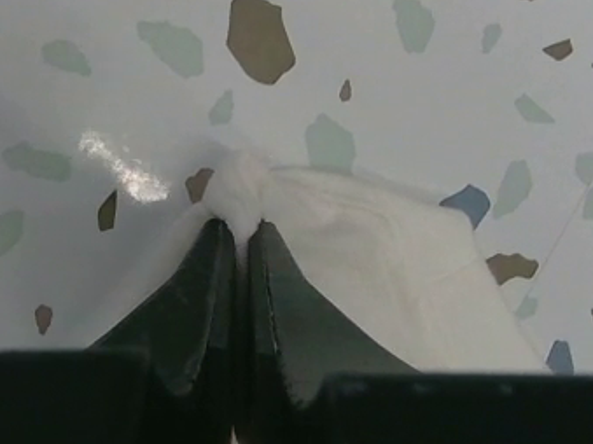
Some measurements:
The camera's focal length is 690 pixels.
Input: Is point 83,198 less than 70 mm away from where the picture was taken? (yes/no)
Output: No
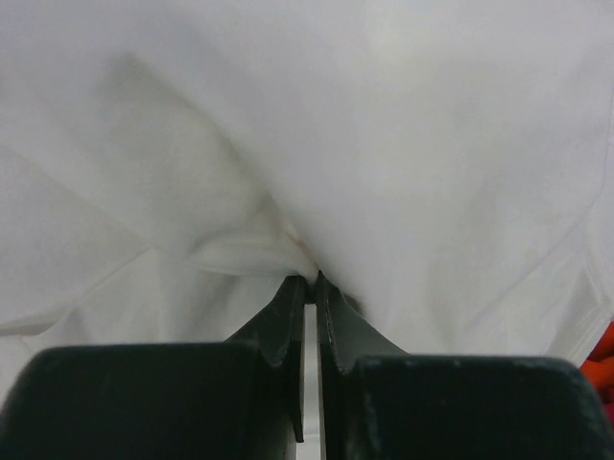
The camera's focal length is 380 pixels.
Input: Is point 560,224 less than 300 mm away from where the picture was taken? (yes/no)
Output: Yes
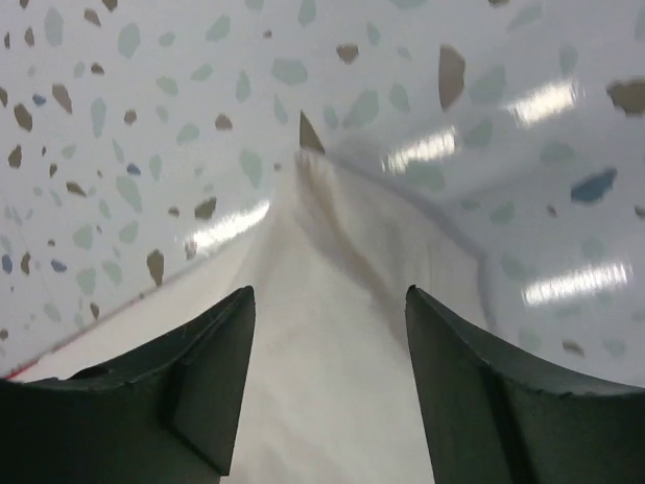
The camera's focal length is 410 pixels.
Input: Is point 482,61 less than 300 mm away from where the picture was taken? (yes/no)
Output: Yes
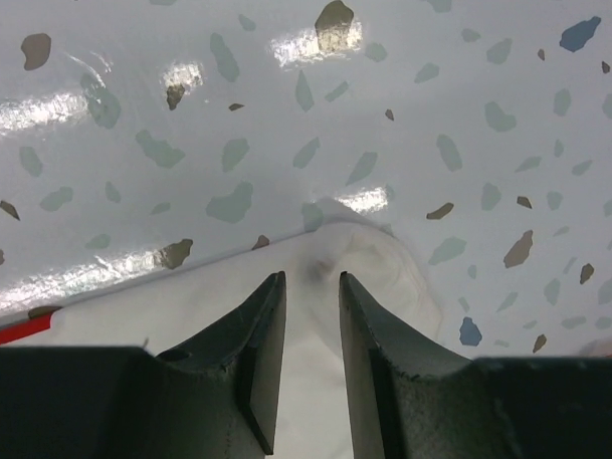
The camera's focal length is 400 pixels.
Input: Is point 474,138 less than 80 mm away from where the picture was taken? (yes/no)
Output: No
